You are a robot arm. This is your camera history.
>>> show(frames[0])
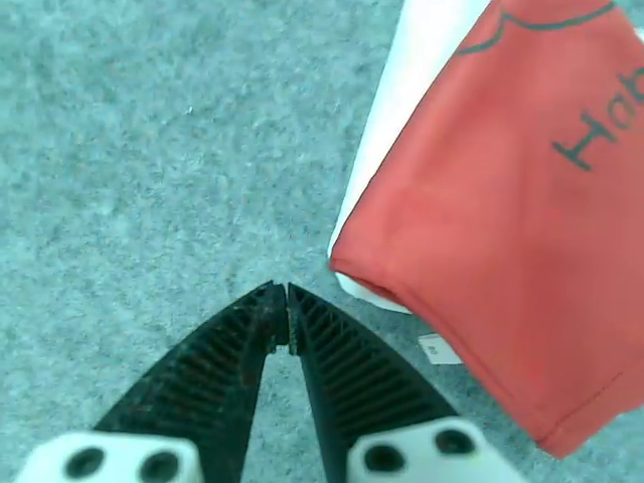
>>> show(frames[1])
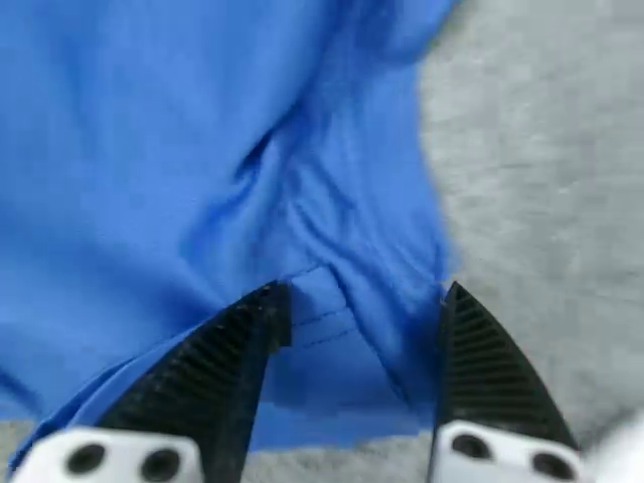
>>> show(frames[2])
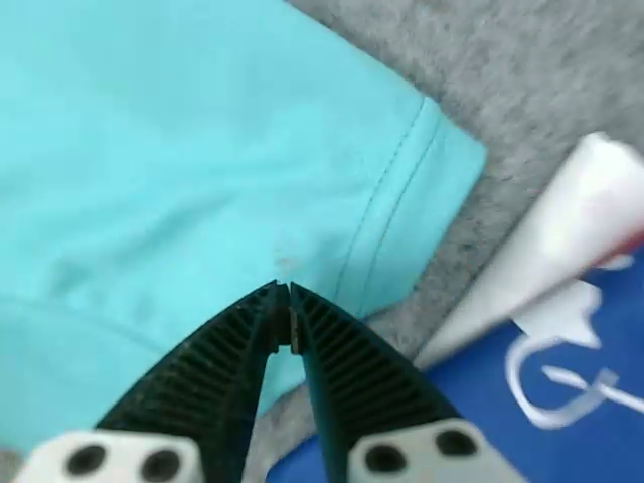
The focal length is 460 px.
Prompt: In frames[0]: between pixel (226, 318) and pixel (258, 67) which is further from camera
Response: Pixel (258, 67)

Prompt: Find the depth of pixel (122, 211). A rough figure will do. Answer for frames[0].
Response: Approx. 18 centimetres

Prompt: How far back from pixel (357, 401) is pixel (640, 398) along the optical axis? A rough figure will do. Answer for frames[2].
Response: Approx. 4 centimetres

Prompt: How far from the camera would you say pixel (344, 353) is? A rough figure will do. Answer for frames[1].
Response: Approx. 14 centimetres

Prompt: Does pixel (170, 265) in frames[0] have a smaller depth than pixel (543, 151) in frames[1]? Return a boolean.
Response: False

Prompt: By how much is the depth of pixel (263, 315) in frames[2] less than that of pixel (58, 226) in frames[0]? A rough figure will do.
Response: 6 centimetres

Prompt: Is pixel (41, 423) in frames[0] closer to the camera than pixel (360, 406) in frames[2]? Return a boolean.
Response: False

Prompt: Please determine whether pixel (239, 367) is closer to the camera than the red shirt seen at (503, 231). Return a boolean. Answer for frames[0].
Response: True

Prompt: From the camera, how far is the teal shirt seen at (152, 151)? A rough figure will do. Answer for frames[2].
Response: Approx. 14 centimetres

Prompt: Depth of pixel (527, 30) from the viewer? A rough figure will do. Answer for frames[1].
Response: Approx. 12 centimetres

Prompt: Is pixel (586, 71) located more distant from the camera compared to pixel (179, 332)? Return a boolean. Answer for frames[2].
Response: False

